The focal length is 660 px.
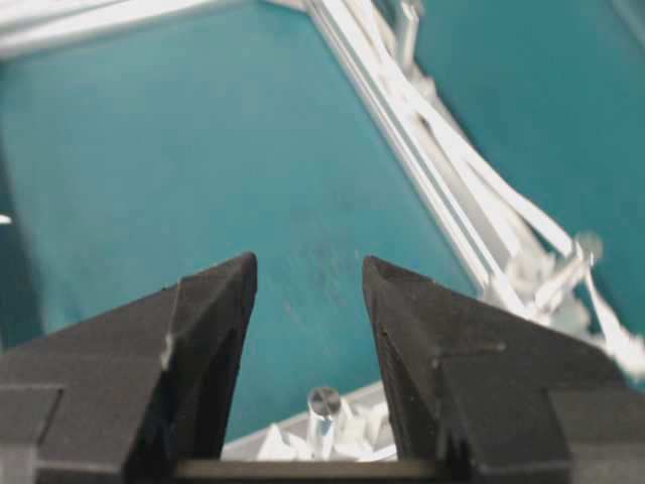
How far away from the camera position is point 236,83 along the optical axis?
43.2 cm

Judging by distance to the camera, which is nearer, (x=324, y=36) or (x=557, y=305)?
(x=557, y=305)

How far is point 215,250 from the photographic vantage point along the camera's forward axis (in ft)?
1.197

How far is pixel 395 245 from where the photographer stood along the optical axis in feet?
1.192

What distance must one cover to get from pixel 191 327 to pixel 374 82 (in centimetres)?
33.6

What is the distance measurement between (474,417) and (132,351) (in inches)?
1.64

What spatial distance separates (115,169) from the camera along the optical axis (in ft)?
1.285

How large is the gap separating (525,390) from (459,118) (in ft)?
1.193

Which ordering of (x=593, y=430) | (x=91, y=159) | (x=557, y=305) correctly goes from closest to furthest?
(x=593, y=430) < (x=557, y=305) < (x=91, y=159)

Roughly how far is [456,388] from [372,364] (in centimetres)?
25.7

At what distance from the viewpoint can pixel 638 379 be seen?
1.023 feet

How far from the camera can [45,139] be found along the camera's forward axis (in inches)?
15.80

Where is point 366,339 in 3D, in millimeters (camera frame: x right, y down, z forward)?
(25, 45, 337)

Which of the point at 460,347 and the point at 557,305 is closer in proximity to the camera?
the point at 460,347

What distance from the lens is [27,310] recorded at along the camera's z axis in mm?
341

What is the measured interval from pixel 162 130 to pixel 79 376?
0.352 m

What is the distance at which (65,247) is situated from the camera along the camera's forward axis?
0.362 metres

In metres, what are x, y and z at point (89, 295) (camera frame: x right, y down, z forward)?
(-0.121, 0.024, 0.347)

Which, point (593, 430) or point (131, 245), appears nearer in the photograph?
point (593, 430)

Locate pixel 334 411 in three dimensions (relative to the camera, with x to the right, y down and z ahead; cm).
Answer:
(0.6, 6.4, 26.2)

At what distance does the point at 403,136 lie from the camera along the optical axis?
0.386 meters

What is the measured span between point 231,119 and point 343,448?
223mm

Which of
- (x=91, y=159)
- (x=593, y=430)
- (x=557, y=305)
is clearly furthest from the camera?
(x=91, y=159)
